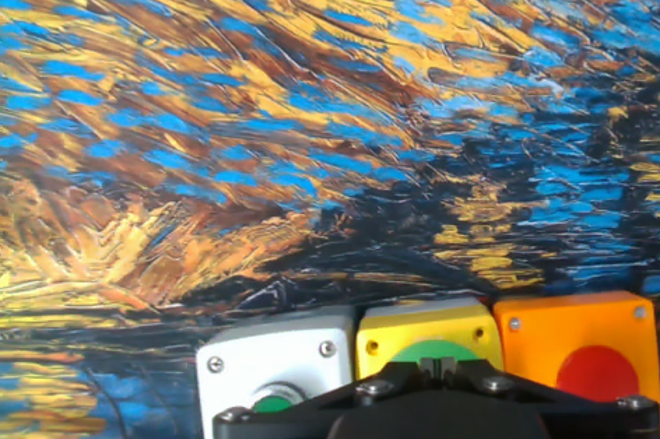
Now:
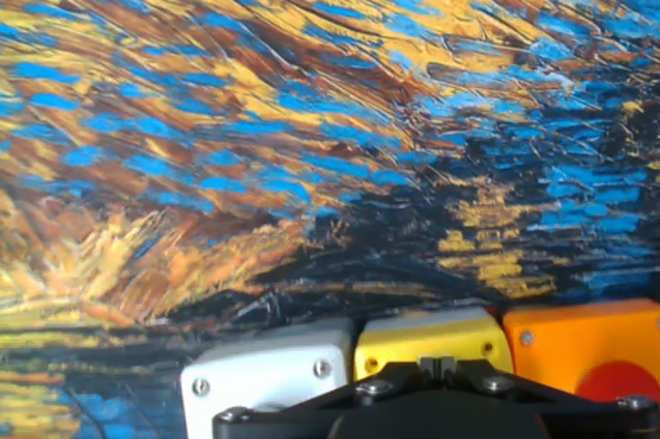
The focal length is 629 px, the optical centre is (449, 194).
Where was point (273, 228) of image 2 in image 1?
[281, 219]
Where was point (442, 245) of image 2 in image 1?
[438, 238]
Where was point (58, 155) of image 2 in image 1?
[82, 148]
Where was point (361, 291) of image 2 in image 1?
[362, 279]
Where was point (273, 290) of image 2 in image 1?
[280, 277]
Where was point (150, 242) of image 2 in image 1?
[166, 231]
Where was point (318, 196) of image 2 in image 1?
[323, 190]
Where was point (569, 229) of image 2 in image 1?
[556, 225]
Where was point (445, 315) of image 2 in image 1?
[440, 303]
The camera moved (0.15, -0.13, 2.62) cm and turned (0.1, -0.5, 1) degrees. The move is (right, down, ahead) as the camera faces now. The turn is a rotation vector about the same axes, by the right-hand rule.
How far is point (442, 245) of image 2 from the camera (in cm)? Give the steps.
Match in image 1: (438, 238)
Lens distortion: small
Corrected for the turn = (438, 238) rotated by (-0.1, 0.5, -1) degrees = (444, 239)
Parallax in y = 239 - 245 = -6 px, too small to triangulate
Estimated depth ~ 35.0 cm
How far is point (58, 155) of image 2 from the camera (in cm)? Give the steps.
Match in image 1: (82, 148)
Lens distortion: small
Corrected for the turn = (82, 148) rotated by (-0.1, 0.5, -1) degrees = (89, 156)
Parallax in x = 89 - 58 = 31 px
Pixels from centre = 89 - 449 = -360 px
Depth = (focal length * move right - pixels from centre * move ahead) / parallax = (629 * 0.15 - (-360) * 2.62) / 31 = (94.35 - (-943.2)) / 31 = 1037.55 / 31 = 33.5 cm
